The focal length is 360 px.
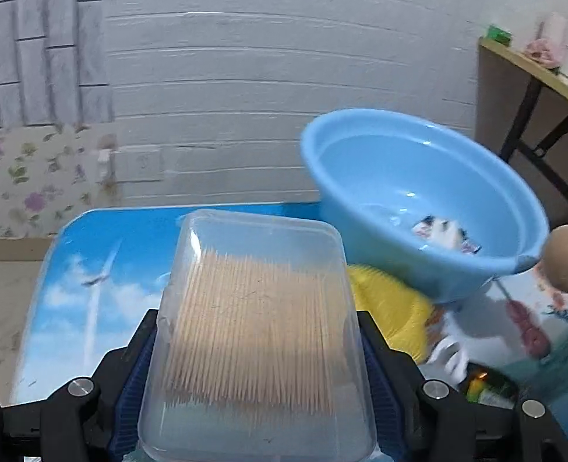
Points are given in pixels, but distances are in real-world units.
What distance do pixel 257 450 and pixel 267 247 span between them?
0.219 feet

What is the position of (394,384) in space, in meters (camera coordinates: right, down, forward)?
(0.028, 0.038, 0.080)

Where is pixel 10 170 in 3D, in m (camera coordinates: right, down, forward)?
(-0.684, -0.152, 0.699)

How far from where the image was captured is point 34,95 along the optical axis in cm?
60.2

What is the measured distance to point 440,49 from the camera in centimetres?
74.1

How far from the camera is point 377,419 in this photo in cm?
8.4

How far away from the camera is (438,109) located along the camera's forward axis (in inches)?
33.98

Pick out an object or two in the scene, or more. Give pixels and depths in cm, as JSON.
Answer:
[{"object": "toothpick box", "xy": [254, 348], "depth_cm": 9.7}]

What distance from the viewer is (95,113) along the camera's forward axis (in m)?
0.676

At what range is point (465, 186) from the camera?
389 millimetres

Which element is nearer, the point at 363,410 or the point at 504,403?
the point at 363,410

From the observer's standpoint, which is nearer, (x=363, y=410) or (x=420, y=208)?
(x=363, y=410)

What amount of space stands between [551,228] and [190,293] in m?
1.938

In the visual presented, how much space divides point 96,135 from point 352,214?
0.695 metres

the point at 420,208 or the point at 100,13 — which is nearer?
the point at 420,208

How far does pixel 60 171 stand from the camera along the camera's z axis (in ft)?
2.447

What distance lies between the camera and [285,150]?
86.1 centimetres

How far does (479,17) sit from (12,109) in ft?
3.762
